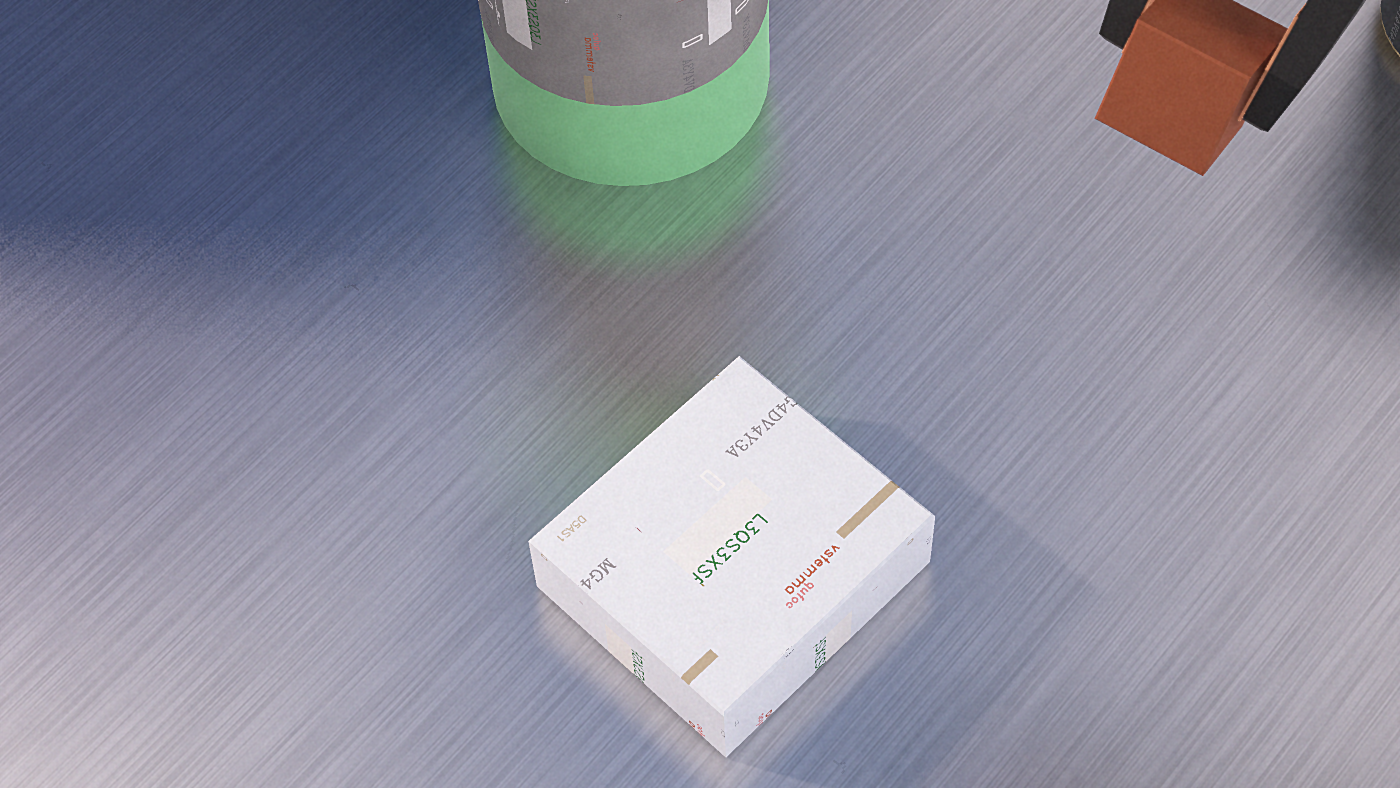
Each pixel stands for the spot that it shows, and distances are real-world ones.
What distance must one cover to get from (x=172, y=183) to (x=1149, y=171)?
0.990 feet

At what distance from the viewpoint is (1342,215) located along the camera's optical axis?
2.442ft

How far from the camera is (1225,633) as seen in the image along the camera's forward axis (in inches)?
26.51

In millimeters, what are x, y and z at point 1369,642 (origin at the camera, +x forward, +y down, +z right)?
(671, 68, 183)

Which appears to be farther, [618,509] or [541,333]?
[541,333]

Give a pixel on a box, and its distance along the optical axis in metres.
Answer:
(732, 553), 0.658 metres

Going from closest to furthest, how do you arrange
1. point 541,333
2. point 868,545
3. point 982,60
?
1. point 868,545
2. point 541,333
3. point 982,60

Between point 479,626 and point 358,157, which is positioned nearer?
point 479,626

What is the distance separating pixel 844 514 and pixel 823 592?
24mm

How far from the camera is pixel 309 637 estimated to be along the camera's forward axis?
2.232 ft

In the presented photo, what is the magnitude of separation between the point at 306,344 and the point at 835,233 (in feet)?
0.533

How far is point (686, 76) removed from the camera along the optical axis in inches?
28.28

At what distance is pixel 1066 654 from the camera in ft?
2.203

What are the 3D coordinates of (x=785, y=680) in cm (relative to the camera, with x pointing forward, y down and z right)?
(65.5, 7.6, 2.3)

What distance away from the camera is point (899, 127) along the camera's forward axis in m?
0.766

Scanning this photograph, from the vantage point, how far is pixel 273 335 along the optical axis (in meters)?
0.732

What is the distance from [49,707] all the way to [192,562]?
5.6 cm

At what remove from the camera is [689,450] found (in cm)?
67.5
